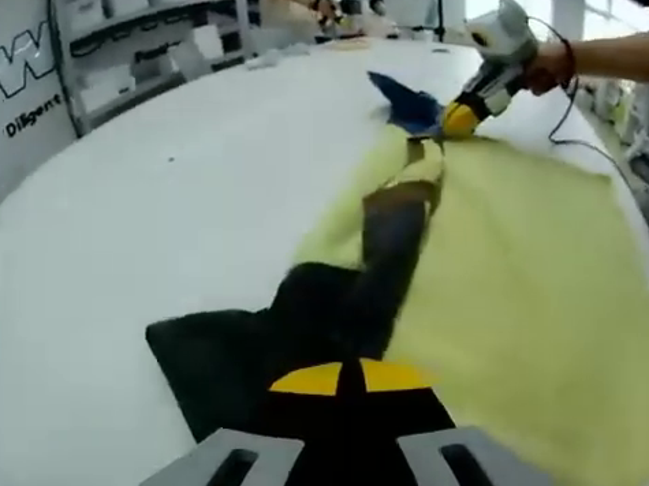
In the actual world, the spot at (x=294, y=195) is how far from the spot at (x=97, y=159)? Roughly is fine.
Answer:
Close to 45 cm.
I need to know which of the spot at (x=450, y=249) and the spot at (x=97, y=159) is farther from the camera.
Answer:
The spot at (x=97, y=159) is the farther one.
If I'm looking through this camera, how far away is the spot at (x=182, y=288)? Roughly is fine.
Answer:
The depth is 18 cm.
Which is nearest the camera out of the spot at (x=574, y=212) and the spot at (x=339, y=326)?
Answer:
It looks like the spot at (x=339, y=326) is nearer.
